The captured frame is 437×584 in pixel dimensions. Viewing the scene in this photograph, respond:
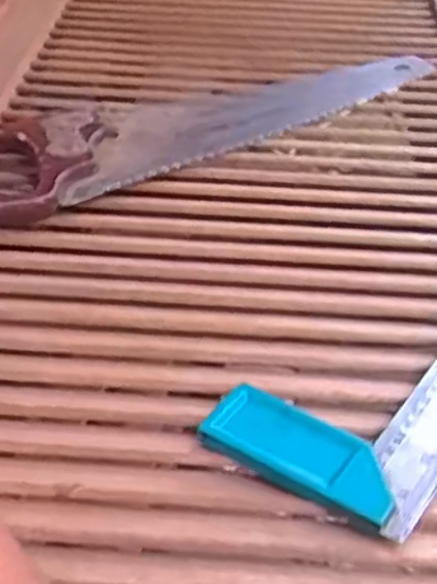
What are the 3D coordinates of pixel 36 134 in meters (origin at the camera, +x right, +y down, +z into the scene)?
(-0.130, -0.110, 0.606)

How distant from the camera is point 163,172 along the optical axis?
2.003 feet

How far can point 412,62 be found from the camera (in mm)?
772

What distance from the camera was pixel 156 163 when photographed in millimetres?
603

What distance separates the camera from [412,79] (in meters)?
0.746

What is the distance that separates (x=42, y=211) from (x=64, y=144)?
0.067 metres

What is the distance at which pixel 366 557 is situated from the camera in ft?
1.136

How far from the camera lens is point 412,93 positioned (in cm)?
71.9

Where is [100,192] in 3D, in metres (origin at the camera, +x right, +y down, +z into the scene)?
(-0.082, -0.068, 0.591)

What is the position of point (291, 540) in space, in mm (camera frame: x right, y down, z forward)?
(32, 109, 354)

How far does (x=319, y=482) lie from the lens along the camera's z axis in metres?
0.368

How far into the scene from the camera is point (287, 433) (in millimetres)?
395

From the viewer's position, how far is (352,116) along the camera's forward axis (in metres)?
0.693
